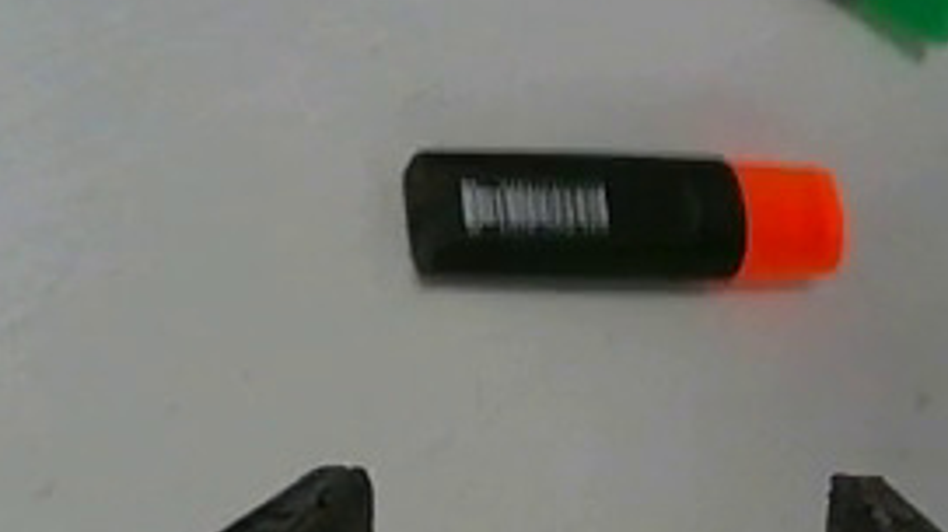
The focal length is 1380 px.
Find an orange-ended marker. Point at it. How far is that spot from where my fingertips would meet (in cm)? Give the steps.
Where the fingertips would meet: at (592, 504), depth ≈ 14.9 cm
Orange-ended marker: at (484, 211), depth ≈ 25.6 cm
Ahead = object depth − fingertip depth = 25.6 − 14.9 = 10.7 cm
Right of the fingertips ≈ -2.4 cm
Down from the fingertips ≈ -4.2 cm
Distance = √(ahead² + right² + down²) = √(10.7² + (-2.4)² + (-4.2)²) = 11.7 cm
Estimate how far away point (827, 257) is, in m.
0.31
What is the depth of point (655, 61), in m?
0.31
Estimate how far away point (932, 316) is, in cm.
35.3
